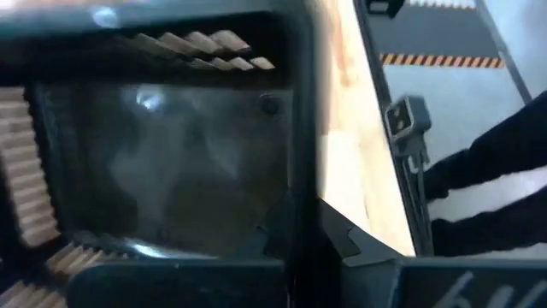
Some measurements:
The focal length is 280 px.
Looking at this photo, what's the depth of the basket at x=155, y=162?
15.2cm
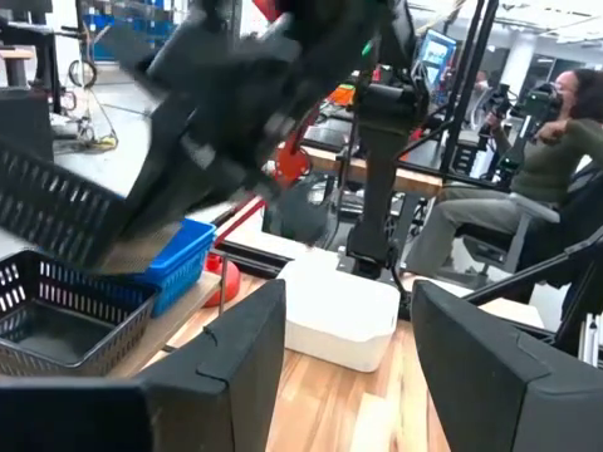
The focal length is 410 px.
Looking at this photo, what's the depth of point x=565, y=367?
6.0cm
